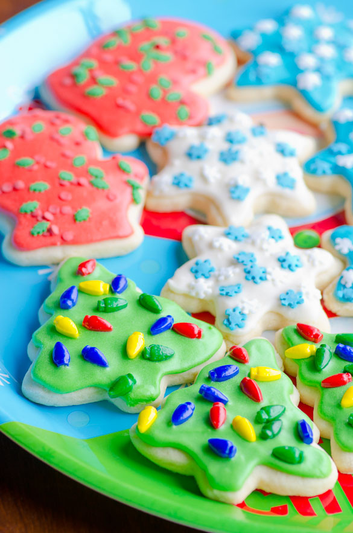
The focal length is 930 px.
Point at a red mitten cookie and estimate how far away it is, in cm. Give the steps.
Position in the image: (143, 78)
Edges: (52, 105), (232, 53)
Size in pixels = sqrt((232 - 52)^2 + (105 - 53)^2) = 187 px
True size ≈ 9.1 cm
Depth = focal length * true size / size in pixels = 930 * 9.1 / 187 = 45.3 cm
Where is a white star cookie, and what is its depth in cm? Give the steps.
Position in the image: (252, 278)
Edges: (176, 271), (326, 284)
Size in pixels = sqrt((326 - 176)^2 + (284 - 271)^2) = 151 px
True size ≈ 6.1 cm
Depth = focal length * true size / size in pixels = 930 * 6.1 / 151 = 37.6 cm
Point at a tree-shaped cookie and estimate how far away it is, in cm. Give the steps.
Position in the image: (237, 431)
Edges: (143, 411), (329, 458)
Size in pixels = sqrt((329 - 143)^2 + (458 - 411)^2) = 192 px
True size ≈ 6.7 cm
Depth = focal length * true size / size in pixels = 930 * 6.7 / 192 = 32.5 cm
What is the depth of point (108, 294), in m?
0.37
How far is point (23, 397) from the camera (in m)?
0.35
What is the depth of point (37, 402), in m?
0.35
